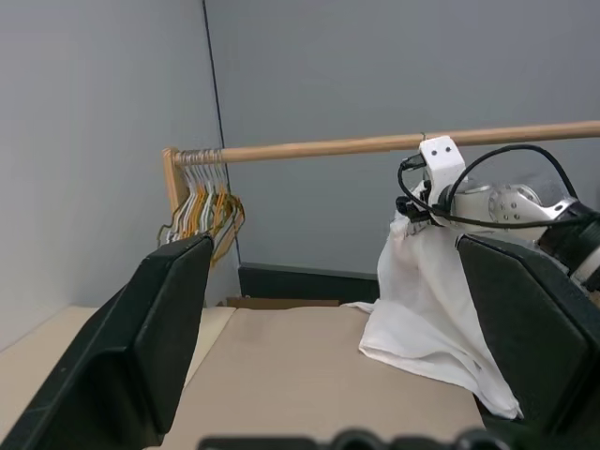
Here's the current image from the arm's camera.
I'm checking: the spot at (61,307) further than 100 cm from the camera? No
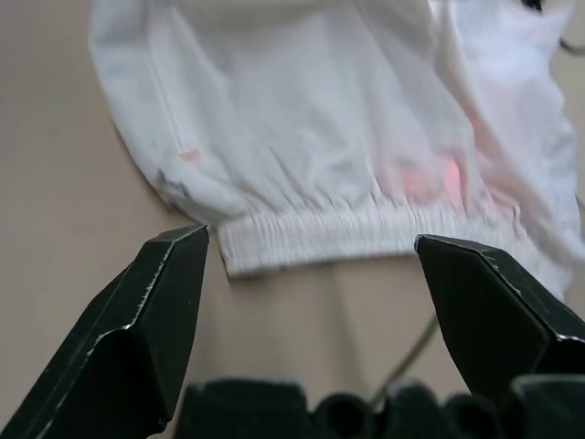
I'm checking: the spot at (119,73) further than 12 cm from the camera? Yes
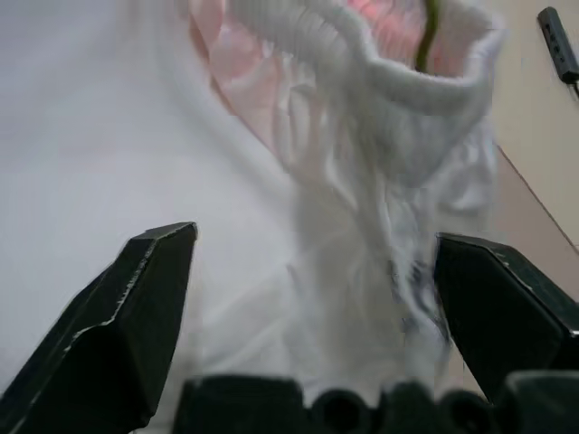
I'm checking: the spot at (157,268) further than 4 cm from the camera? Yes
